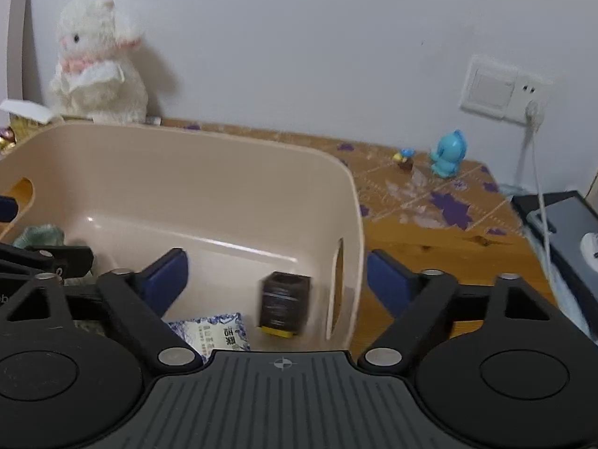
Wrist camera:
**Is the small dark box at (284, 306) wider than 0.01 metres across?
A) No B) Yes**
B

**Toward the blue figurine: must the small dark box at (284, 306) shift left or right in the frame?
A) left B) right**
B

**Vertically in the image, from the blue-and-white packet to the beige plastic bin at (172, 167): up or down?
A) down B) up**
B

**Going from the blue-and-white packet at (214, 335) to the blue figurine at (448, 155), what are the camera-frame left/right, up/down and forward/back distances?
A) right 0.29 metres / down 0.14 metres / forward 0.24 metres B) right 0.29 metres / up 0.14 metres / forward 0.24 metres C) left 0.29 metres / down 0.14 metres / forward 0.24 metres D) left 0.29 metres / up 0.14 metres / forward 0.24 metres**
B

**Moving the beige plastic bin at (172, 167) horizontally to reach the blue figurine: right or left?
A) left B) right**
B

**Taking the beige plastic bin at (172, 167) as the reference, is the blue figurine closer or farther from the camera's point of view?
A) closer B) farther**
B

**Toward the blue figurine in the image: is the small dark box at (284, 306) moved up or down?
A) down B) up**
B

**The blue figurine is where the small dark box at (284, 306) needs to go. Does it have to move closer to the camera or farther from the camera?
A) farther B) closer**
A

